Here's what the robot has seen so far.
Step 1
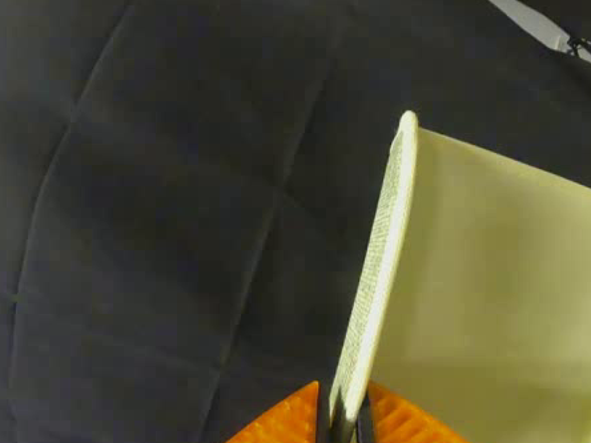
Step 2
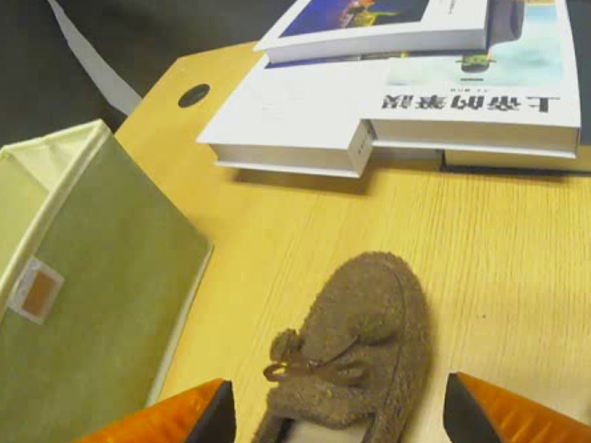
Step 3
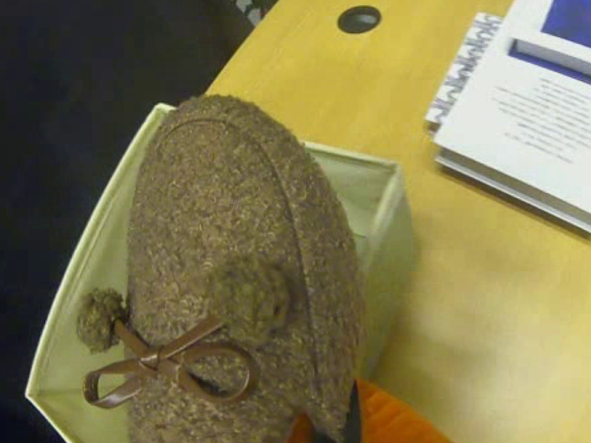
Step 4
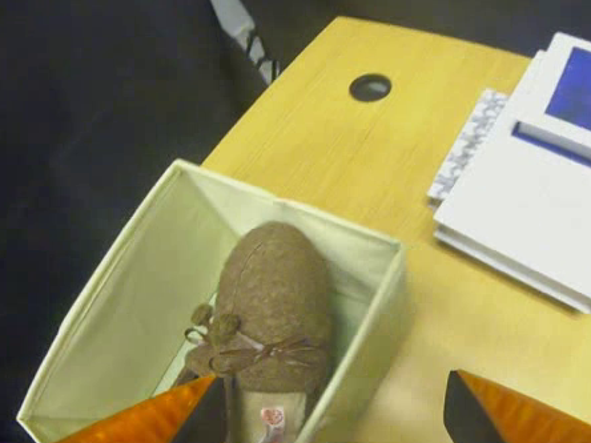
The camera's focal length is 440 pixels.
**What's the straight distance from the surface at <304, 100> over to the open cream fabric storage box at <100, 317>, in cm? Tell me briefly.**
Close to 41.8cm.

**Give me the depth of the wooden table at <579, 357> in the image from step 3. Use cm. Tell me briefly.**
29.1cm.

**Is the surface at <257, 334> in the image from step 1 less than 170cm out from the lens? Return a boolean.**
true

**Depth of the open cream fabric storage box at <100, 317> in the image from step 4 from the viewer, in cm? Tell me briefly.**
The depth is 31.6cm.

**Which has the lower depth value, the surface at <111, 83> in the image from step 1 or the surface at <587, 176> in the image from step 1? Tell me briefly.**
The surface at <111, 83> in the image from step 1 is closer.

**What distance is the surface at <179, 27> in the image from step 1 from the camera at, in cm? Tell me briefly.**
Close to 61.9cm.

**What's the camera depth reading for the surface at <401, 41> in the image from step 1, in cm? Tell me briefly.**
66.0cm.

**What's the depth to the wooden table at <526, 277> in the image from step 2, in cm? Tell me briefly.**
About 27.3cm from the camera.

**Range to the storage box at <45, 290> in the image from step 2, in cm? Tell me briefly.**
That's 24.7cm.

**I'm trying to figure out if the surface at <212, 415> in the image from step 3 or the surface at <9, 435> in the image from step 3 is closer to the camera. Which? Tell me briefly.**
The nearer one is the surface at <212, 415> in the image from step 3.

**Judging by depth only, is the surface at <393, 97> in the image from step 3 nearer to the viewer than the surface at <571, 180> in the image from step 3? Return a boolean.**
false

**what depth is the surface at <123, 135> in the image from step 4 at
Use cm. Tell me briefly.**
Looks like 84.2cm.

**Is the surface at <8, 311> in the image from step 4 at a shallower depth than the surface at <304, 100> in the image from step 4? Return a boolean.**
false

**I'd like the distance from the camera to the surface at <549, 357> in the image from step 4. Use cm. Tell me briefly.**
32.3cm, roughly.

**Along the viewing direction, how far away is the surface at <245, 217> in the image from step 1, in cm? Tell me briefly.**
Estimated at 67.7cm.

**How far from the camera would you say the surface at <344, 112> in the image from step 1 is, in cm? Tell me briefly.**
67.2cm, roughly.

